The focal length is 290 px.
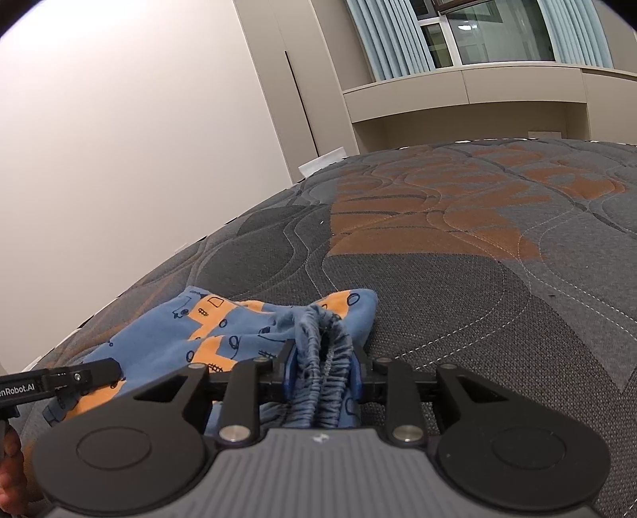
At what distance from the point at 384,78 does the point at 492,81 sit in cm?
86.4

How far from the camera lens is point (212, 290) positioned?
0.38 metres

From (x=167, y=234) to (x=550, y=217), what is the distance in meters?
1.51

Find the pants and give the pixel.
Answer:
[223,331]

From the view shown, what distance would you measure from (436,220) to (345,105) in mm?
1480

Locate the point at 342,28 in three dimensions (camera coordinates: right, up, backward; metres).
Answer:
(0.143, 1.681, -1.482)

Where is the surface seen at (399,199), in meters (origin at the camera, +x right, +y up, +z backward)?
(0.137, 0.136, -0.499)

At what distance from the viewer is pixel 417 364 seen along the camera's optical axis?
0.604ft

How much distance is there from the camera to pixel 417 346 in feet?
0.65

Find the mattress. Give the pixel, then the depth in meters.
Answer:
(478,279), 0.241 meters

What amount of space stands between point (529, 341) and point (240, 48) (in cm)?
217.5

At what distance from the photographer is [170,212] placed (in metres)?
1.35

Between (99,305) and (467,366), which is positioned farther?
(99,305)

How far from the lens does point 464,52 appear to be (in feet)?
4.98

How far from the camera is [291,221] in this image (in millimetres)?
552

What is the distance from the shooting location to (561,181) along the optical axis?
38.9 cm

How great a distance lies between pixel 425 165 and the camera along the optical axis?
69.2 cm

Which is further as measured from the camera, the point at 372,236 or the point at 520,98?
the point at 520,98

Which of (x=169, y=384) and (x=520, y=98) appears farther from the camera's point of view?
(x=520, y=98)
